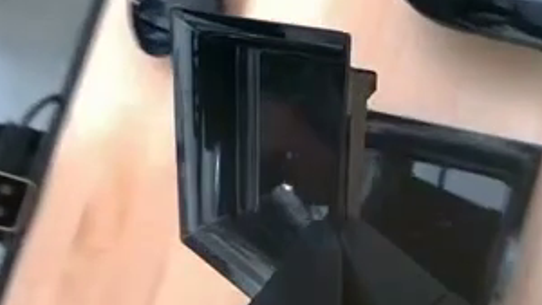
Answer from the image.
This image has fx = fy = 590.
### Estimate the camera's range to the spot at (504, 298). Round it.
Roughly 0.15 m from the viewpoint.

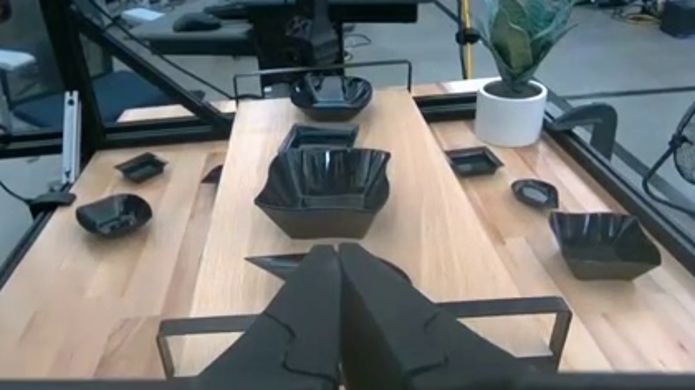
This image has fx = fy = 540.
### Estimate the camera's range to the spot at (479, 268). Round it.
Roughly 0.35 m from the viewpoint.

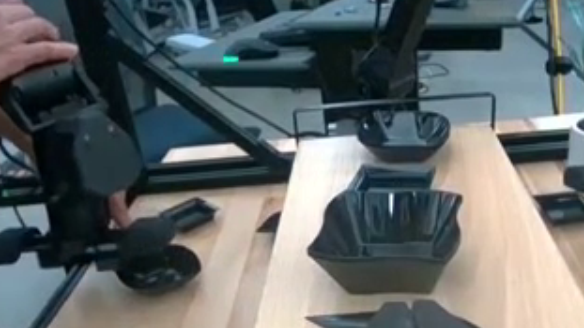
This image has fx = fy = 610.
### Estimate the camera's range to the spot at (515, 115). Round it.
Roughly 2.89 m from the viewpoint.

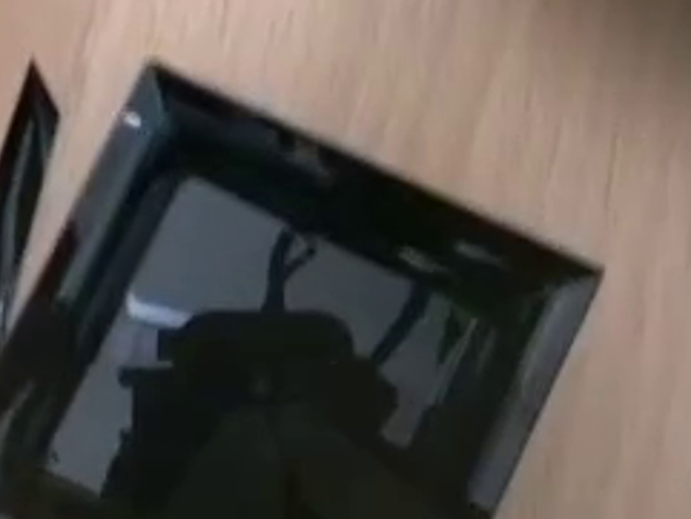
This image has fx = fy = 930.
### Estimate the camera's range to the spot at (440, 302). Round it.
Roughly 0.13 m from the viewpoint.

